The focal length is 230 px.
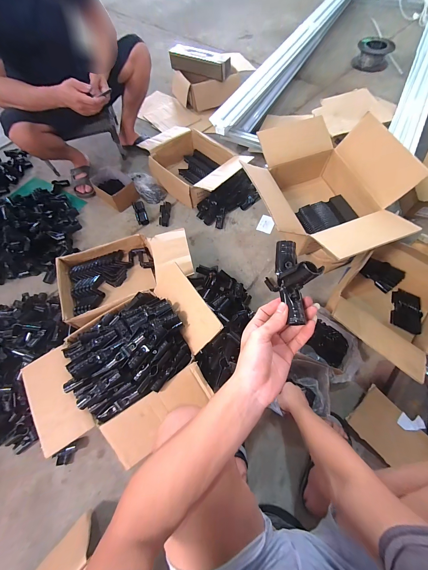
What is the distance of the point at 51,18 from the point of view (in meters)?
0.887

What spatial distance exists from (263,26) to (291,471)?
112.95 inches

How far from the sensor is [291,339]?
0.349 m

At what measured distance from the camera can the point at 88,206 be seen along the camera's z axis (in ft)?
3.821

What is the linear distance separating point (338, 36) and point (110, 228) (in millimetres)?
2163

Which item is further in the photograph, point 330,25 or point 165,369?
point 330,25

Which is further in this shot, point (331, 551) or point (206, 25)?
point (206, 25)

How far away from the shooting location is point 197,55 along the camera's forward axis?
1.369 m

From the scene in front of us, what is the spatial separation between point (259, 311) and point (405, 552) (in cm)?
30.1

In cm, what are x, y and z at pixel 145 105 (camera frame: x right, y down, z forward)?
(-43.8, -114.8, 150.5)

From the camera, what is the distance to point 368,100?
3.768 feet

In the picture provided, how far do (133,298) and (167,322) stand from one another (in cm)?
17.8

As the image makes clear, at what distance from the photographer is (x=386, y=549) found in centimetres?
26.9

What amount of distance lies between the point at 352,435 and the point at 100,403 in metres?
0.727

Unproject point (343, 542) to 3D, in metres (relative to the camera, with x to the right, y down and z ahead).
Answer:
(0.233, 0.465, 0.424)

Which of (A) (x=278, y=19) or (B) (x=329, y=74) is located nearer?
(B) (x=329, y=74)

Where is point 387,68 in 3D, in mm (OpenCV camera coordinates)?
(1138, -1416, 1537)

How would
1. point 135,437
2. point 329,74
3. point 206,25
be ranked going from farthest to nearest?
point 206,25, point 329,74, point 135,437

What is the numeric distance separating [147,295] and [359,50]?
2153 millimetres

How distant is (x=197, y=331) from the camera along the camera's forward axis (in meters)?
0.688

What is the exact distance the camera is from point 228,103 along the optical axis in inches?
44.89

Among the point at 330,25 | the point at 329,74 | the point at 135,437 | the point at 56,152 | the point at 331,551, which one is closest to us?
the point at 331,551

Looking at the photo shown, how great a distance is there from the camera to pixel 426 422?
0.709 metres
